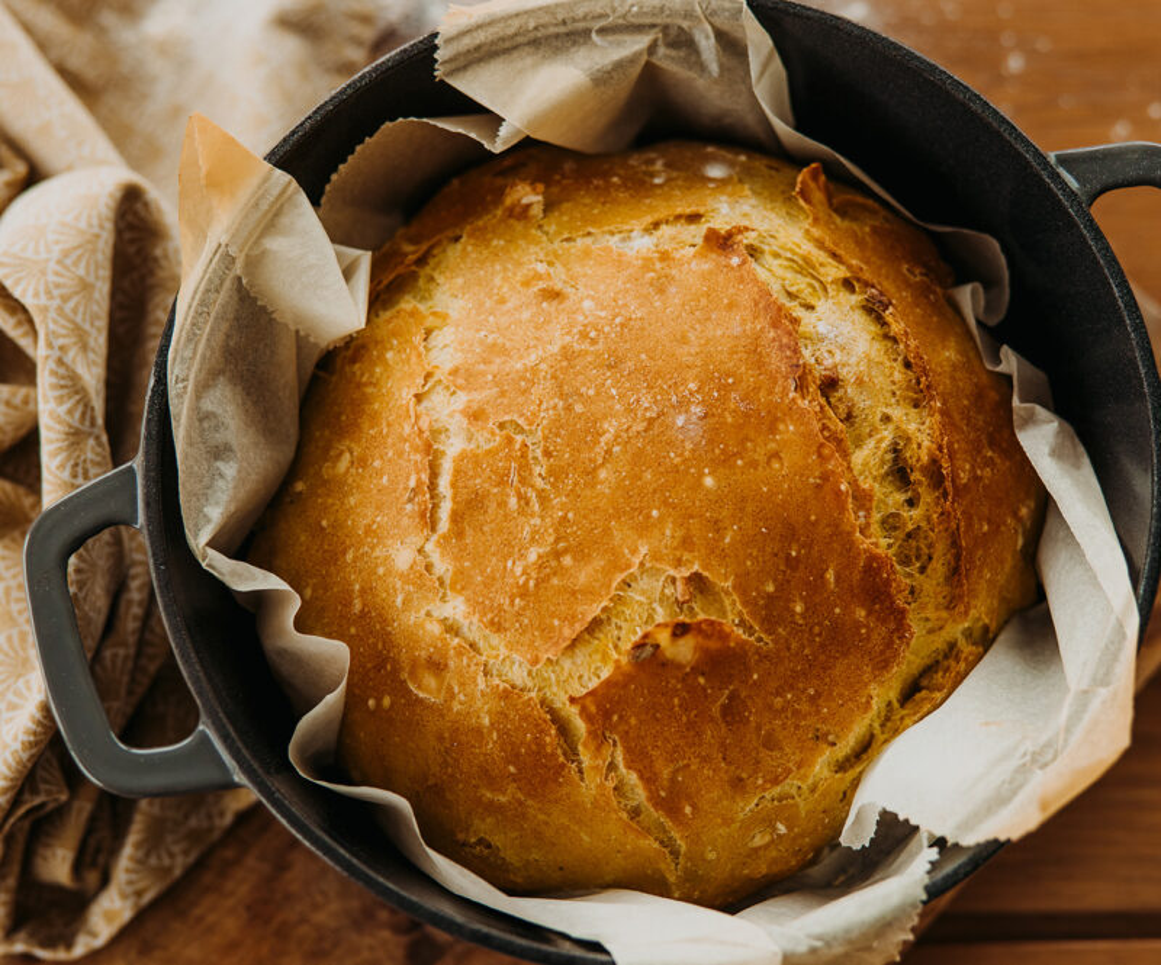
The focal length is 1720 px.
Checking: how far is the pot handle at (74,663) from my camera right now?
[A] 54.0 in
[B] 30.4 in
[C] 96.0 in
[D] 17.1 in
D
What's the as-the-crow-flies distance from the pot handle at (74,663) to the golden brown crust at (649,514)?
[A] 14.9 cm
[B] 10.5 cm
A
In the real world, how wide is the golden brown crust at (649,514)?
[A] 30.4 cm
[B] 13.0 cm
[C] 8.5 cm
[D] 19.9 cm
D
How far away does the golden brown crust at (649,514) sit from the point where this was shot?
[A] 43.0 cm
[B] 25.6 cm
A
